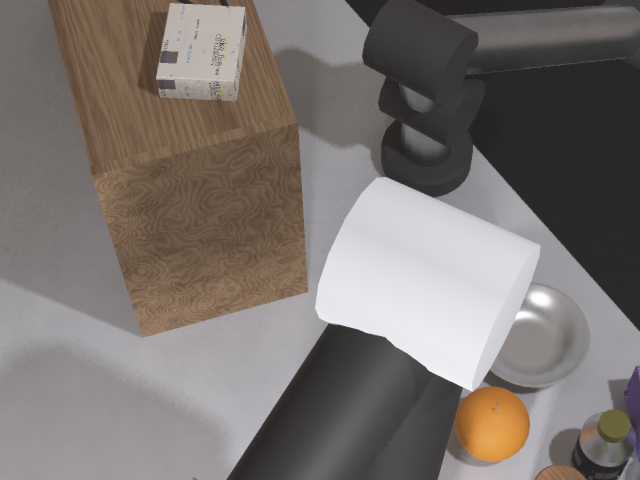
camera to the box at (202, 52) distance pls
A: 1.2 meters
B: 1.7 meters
A
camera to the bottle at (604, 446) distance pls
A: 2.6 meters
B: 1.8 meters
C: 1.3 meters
C
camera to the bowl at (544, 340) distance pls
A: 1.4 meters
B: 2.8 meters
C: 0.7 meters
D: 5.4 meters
A
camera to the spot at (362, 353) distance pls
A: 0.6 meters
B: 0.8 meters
B
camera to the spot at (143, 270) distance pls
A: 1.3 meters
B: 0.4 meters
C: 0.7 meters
A
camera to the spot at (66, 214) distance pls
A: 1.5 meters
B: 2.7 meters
A
